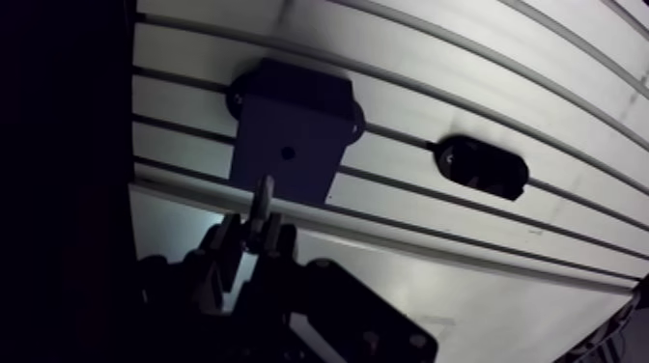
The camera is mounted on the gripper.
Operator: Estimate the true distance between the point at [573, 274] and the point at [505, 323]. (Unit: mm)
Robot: 132 mm
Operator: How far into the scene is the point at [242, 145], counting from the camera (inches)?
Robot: 9.9 in
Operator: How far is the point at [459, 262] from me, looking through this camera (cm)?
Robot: 41.5 cm
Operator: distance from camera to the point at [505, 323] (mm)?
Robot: 502 mm
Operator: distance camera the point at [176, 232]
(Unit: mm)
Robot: 394 mm
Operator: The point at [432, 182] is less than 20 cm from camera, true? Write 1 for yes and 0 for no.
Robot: 0
